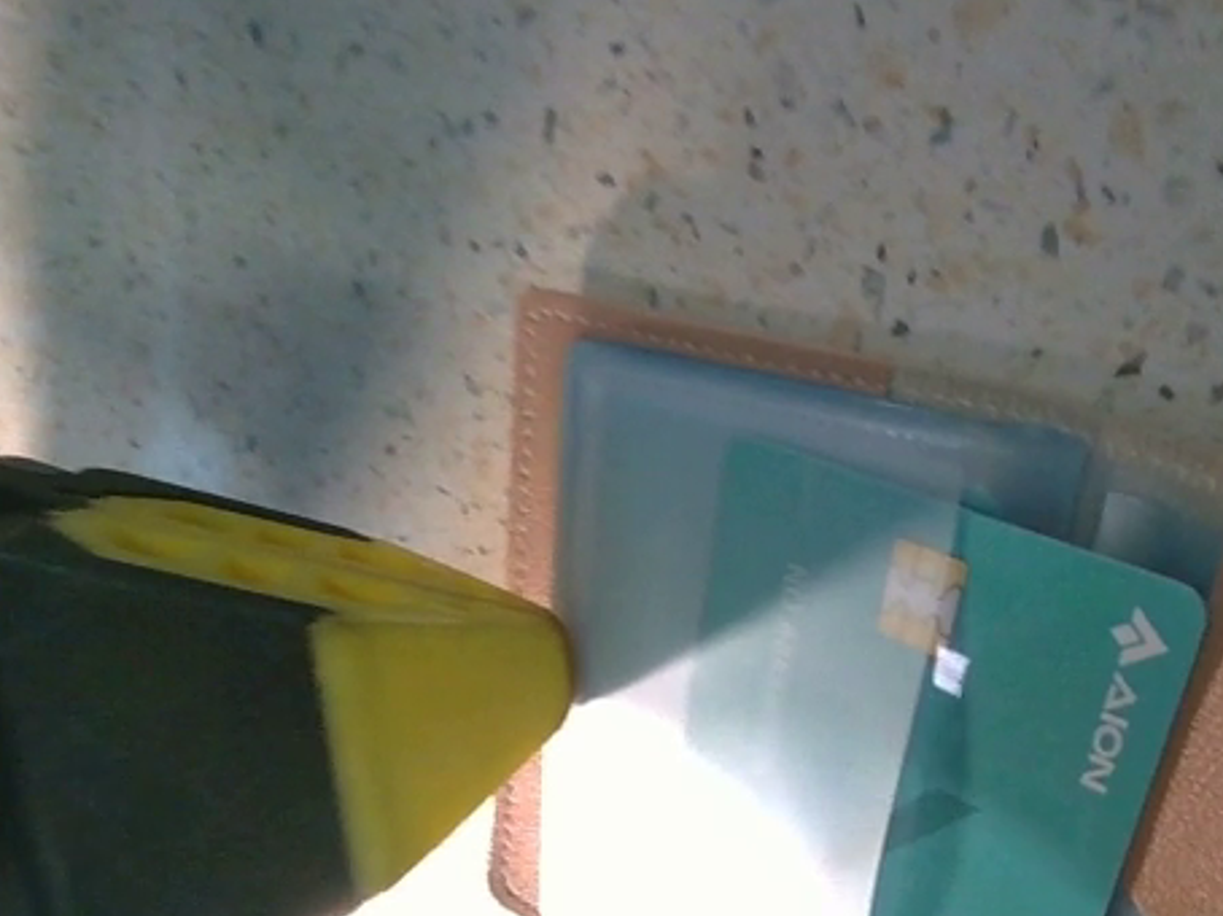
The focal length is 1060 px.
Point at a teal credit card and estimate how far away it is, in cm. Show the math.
Location: (1057, 680)
Endpoints: (884, 840), (1104, 913)
Size in the image = √((1104 - 884)² + (913 - 840)²) = 232 px
Real size ≈ 2.7 cm
Depth = focal length × real size / size in the image = 1060 × 2.7 / 232 = 12.3 cm
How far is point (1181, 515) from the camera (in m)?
0.106
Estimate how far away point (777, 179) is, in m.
0.125
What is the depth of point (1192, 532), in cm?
10.5
